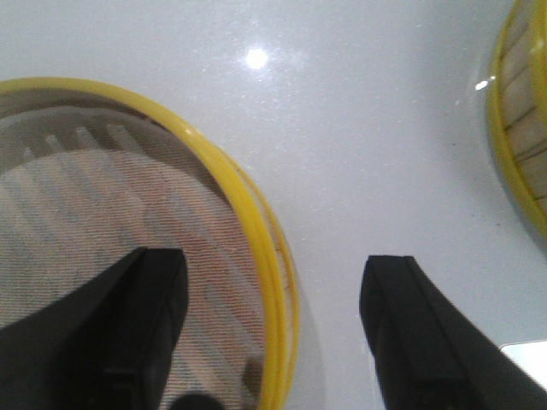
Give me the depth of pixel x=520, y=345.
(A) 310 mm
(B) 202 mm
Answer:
B
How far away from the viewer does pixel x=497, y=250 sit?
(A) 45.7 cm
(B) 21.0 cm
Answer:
B
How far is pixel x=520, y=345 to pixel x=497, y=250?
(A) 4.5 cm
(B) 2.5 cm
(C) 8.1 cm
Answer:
A
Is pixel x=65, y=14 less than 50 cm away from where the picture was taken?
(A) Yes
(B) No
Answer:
A
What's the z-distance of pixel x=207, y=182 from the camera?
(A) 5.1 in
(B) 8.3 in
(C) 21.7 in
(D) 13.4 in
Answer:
B
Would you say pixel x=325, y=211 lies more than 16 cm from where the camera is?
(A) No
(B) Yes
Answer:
B
